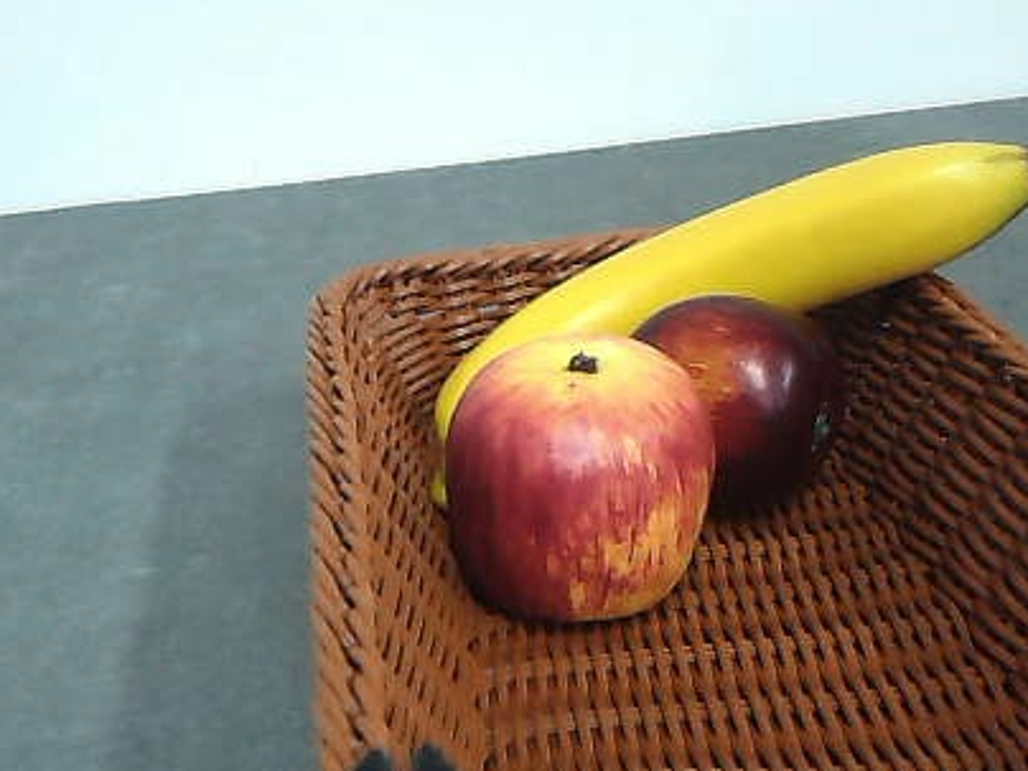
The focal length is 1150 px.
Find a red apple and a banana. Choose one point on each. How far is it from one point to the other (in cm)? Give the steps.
Red apple: pixel (578, 441), depth ≈ 27.4 cm
Banana: pixel (846, 230), depth ≈ 33.9 cm
Offset in the image plane ≈ 10.9 cm
Depth offset = 33.9 - 27.4 = 6.5 cm
Distance = sqrt(offset in the image plane^2 + depth offset^2) = sqrt(10.9^2 + 6.5^2) = 12.7 cm
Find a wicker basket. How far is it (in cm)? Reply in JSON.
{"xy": [884, 764], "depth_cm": 26.4}
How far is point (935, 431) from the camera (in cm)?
32.6
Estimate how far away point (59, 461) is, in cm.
42.9
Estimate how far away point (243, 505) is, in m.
0.395
